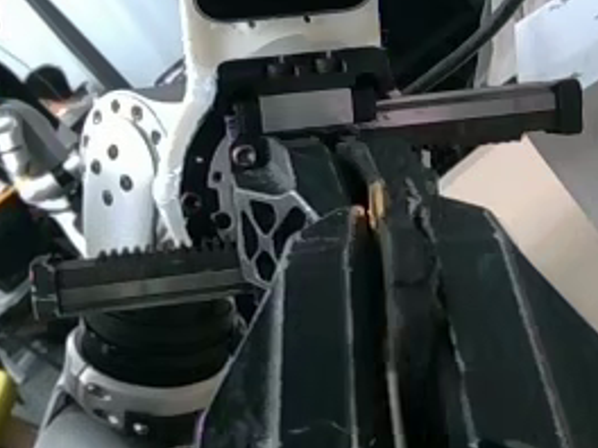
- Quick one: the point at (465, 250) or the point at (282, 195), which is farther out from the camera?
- the point at (282, 195)
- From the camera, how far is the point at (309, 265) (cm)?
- 8.1 cm
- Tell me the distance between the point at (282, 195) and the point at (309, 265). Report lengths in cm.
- 8.4 cm
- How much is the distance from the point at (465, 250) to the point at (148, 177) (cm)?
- 21.8 cm
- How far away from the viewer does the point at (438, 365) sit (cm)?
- 7.1 cm
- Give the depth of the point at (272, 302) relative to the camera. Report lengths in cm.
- 7.7 cm
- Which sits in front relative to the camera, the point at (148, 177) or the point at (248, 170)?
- the point at (248, 170)
